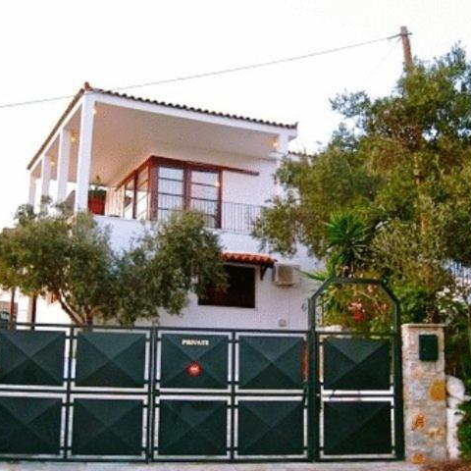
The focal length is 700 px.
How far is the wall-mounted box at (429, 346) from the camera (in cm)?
913.3
